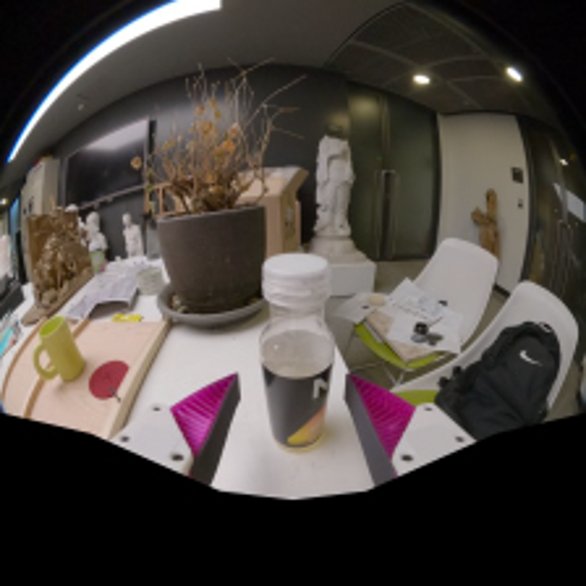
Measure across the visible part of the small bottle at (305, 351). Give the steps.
Physical size ~ 4.8 cm
Endpoints: (260, 351), (333, 351)
Size in pixels = 333 - 260 = 73 px
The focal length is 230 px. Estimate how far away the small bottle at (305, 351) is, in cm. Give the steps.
Depth = focal length * physical size / size in pixels = 230 * 4.8 / 73 = 15.1 cm
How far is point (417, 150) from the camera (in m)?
2.497
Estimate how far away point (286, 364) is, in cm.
14.0
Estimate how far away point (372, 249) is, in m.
3.010
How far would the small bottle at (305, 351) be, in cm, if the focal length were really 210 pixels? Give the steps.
Depth = focal length * physical size / size in pixels = 210 * 4.8 / 73 = 13.8 cm
